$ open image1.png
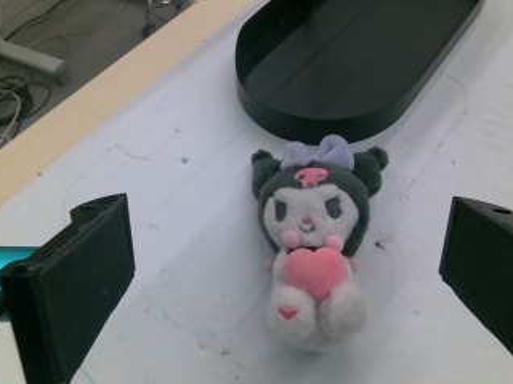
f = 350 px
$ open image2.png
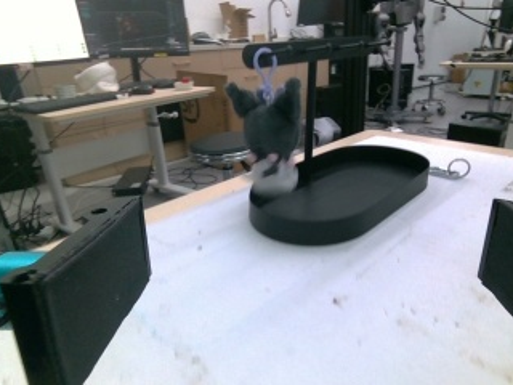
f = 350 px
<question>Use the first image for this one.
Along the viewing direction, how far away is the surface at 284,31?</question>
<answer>337 millimeters</answer>
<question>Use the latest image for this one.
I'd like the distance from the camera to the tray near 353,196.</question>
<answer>459 millimeters</answer>
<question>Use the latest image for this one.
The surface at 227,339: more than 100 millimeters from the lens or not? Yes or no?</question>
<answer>yes</answer>
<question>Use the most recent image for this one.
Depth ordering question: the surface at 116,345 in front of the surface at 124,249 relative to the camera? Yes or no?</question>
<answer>no</answer>
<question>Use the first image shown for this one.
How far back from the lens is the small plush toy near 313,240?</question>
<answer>183 millimeters</answer>
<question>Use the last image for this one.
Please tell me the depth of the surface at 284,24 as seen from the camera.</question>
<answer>3241 millimeters</answer>
